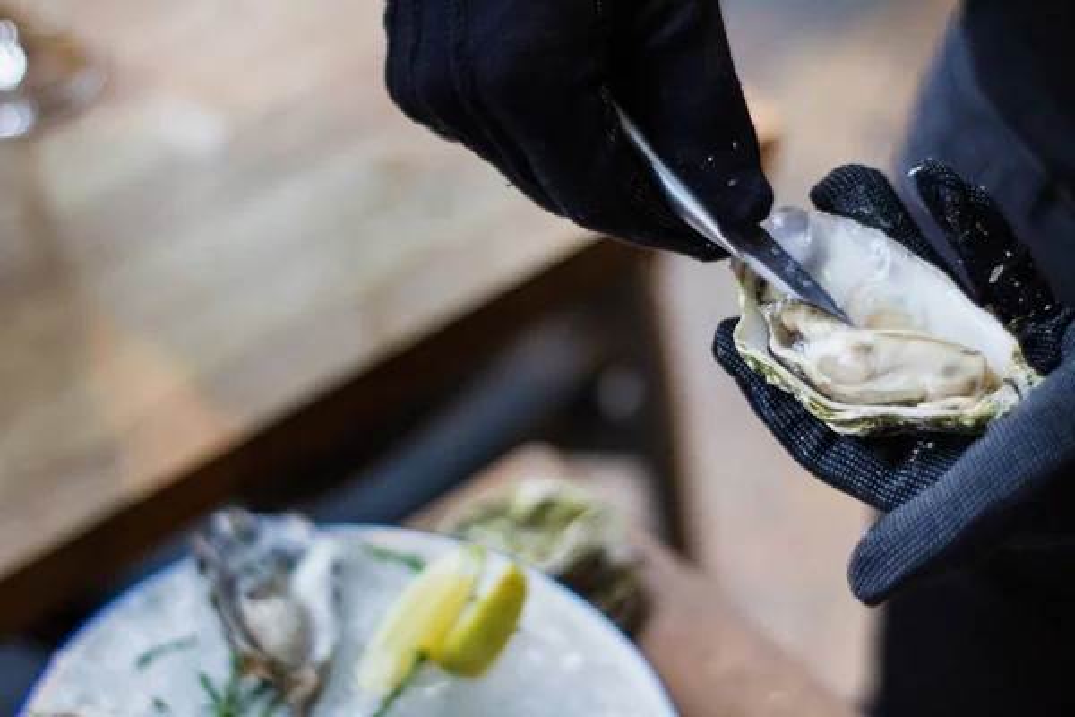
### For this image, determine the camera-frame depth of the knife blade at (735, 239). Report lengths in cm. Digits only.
58.3

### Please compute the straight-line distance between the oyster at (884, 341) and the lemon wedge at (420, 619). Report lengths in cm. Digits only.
17.7

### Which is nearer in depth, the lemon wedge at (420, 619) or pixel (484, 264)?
lemon wedge at (420, 619)

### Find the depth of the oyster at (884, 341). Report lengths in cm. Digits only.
58.5

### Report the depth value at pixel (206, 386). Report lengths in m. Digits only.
0.812

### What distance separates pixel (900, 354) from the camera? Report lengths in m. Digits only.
0.583

